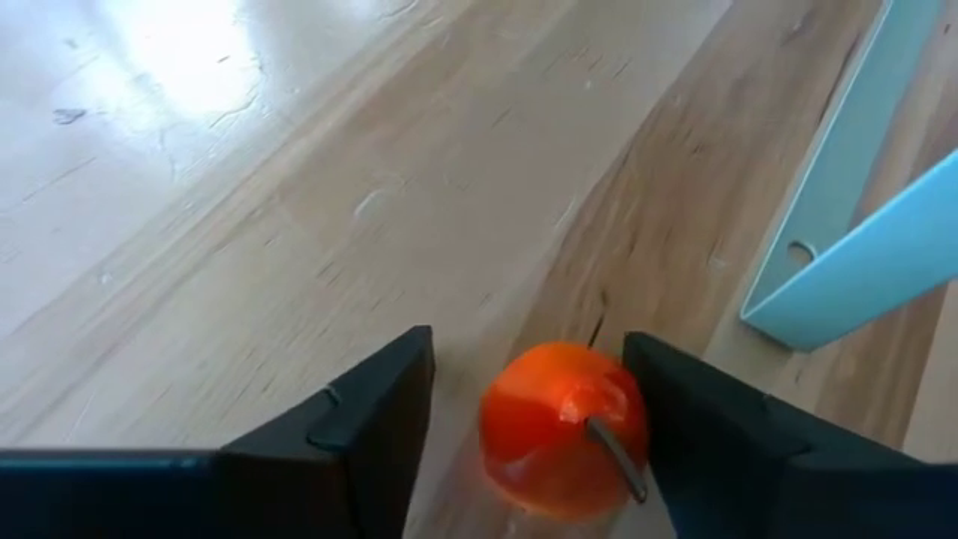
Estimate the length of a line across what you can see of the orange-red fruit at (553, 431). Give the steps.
Actual size ≈ 2.8 cm
Endpoints: (481, 431), (647, 431)
Size in pixels = 647 - 481 = 166 px
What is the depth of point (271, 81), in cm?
13.0
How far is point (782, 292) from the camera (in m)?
0.093
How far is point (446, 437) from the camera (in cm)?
9.4
